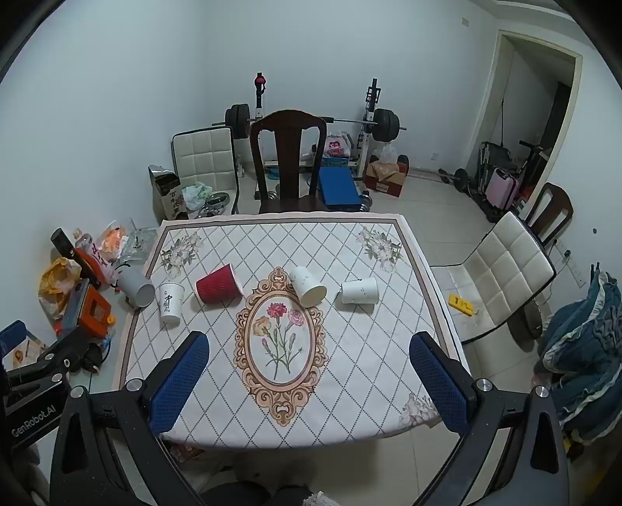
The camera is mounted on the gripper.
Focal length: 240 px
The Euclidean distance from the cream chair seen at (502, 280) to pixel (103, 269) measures 157.4 cm.
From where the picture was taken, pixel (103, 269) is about 54.6 cm away.
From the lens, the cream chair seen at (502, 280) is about 85.0 cm away.
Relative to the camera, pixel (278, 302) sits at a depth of 60.2 cm.
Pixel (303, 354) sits 51.7 cm from the camera.
